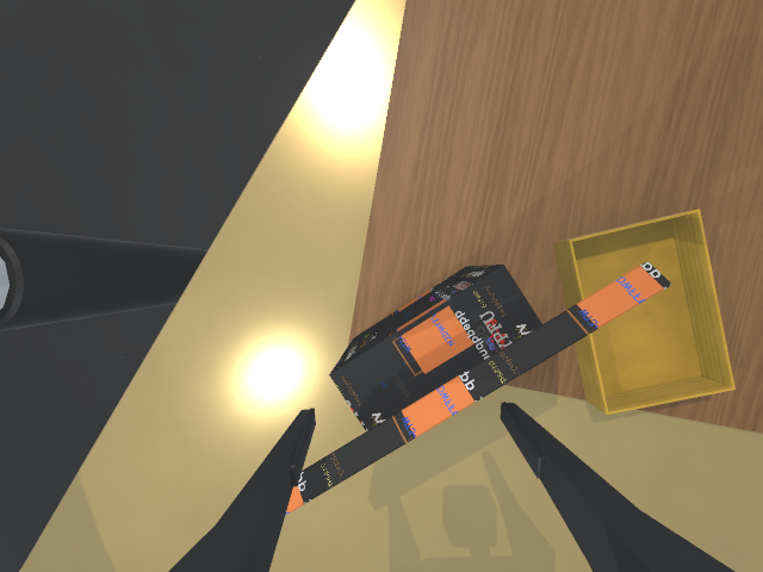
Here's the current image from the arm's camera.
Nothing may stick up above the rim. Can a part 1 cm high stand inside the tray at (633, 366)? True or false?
True.
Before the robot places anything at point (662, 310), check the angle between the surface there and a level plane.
0°.
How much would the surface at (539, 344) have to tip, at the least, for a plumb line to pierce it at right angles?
24°.
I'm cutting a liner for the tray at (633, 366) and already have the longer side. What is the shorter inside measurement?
9 cm.
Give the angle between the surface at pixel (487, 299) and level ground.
0°.
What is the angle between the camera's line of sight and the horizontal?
86°.
